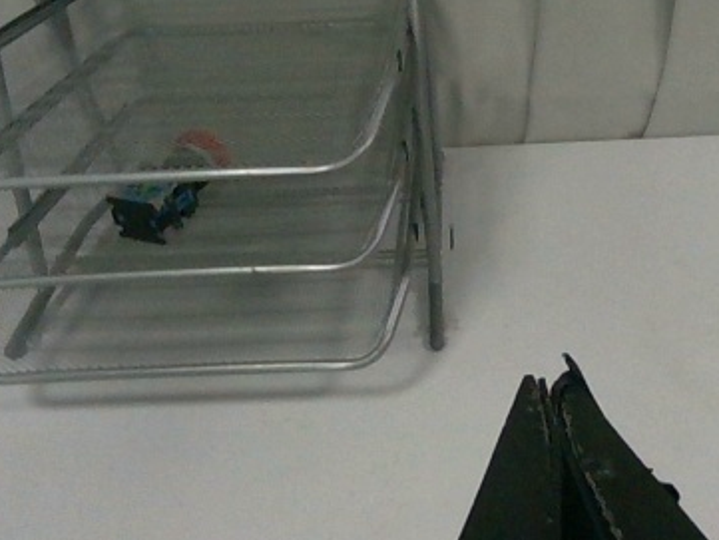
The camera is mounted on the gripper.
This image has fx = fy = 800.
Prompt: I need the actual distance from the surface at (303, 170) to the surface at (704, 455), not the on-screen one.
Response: About 260 mm

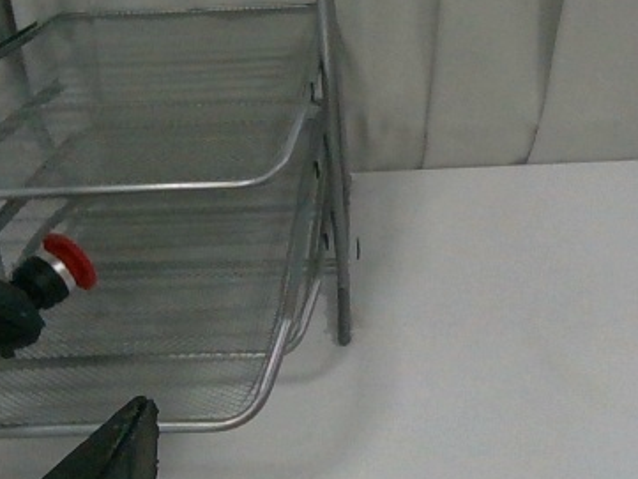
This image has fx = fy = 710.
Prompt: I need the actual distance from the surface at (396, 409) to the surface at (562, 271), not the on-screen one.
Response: About 213 mm

